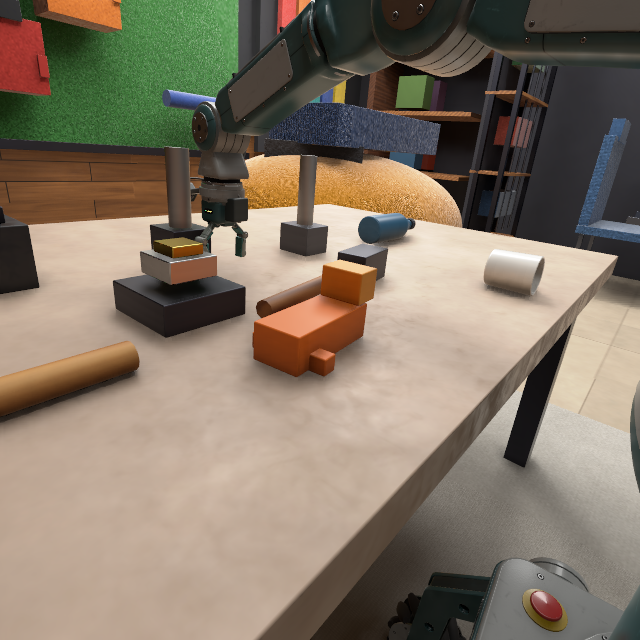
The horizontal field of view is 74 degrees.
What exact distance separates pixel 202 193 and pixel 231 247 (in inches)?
11.17

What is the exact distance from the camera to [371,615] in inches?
35.88

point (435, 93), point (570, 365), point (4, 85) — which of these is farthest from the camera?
point (435, 93)

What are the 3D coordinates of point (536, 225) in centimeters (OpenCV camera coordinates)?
(229.6, -100.2, 446.2)

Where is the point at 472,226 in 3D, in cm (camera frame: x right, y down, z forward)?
(143.5, -88.0, 395.8)

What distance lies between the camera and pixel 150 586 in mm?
218

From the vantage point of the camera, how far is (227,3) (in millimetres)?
3602

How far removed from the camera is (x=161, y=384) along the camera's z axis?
1.295ft

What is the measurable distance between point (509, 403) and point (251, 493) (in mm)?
1717

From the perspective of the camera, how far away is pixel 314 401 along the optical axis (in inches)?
15.27

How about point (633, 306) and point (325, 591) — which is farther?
point (633, 306)

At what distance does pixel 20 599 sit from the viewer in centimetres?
20.7

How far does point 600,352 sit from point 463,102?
11.270 feet

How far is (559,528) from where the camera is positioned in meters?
1.17

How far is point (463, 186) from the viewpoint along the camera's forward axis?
15.908ft

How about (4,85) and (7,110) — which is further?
(7,110)

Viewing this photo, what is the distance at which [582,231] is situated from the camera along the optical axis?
3234mm

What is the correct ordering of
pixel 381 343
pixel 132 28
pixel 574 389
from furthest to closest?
pixel 132 28 → pixel 574 389 → pixel 381 343

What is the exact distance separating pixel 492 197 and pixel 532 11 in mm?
3601

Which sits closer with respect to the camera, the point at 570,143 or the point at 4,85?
the point at 4,85

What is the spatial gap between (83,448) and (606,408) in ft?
6.79

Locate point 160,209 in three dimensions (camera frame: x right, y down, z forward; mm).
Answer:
(-1437, -995, 3790)

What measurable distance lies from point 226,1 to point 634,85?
3.62 metres
